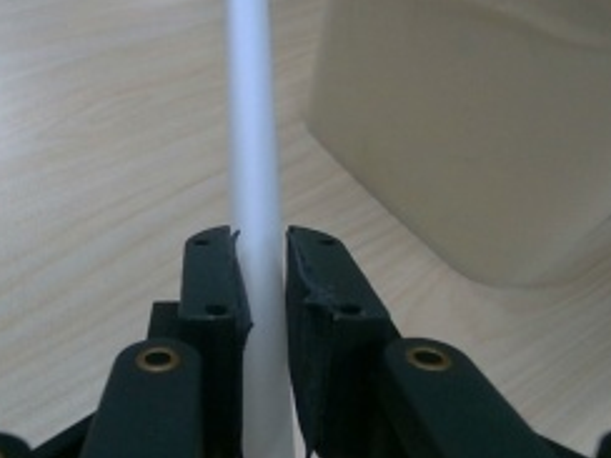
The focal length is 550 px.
Point (324,43) appears at a camera distance of 24.6 cm.
Of point (279,83) and point (514,48), the lower depth value goes to point (514,48).
The difference in camera distance, point (6,51) minus point (234,311), is 20.4 cm.
The distance from the camera to point (409,91) is 22.0 cm.
Along the camera's viewing axis, point (76,316) is 19.7 cm out.
The vector from point (409,91) to point (324,43) has a length of 5.0 cm.
The vector from point (279,83) to point (514,48) has a length of 15.1 cm.
Going straight from point (6,51) to point (234,311) covers 27.9 cm.
